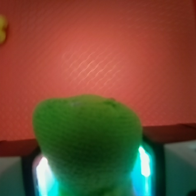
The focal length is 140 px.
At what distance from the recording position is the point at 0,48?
0.589ft

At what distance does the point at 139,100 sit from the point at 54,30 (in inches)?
6.14

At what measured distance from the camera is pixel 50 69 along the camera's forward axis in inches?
7.23

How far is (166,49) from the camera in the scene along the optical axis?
192 mm

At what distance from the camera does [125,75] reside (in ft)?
0.622

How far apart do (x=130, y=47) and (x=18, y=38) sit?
0.159 meters

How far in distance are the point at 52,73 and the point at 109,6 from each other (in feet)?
0.412

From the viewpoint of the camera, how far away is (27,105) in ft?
0.596

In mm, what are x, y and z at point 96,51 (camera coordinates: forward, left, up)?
(188, 2, 65)

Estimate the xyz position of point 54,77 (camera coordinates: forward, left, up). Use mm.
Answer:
(184, 60, 28)

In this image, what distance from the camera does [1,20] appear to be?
6.82 inches

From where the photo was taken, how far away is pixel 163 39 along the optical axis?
0.630 feet

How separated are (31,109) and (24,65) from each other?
0.062 meters

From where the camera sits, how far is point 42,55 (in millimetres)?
183
